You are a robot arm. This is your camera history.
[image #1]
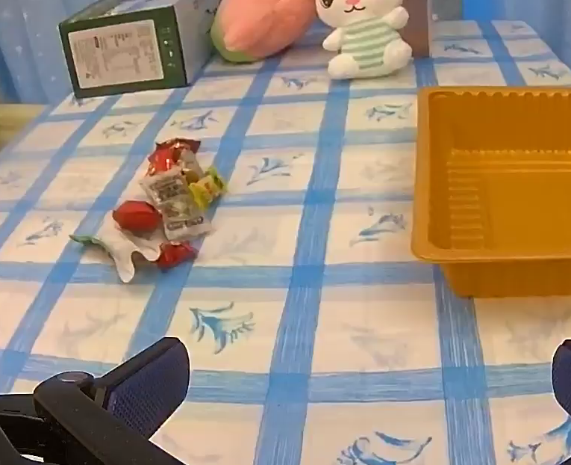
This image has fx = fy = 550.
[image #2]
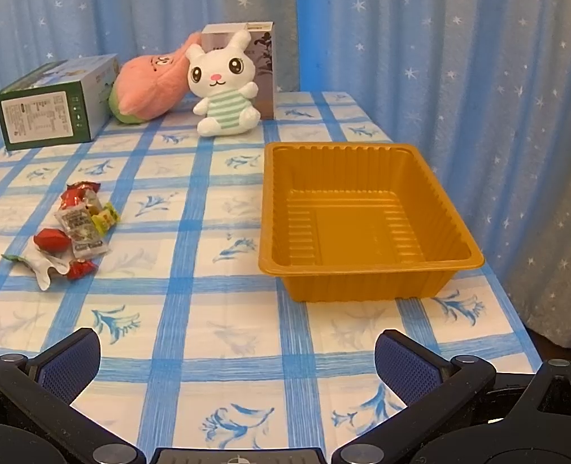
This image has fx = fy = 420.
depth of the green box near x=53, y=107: 709 mm.
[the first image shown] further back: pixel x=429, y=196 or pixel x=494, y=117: Pixel x=494, y=117.
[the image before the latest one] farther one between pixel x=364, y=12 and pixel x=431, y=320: Pixel x=364, y=12.
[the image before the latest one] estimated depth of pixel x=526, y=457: 296 mm.
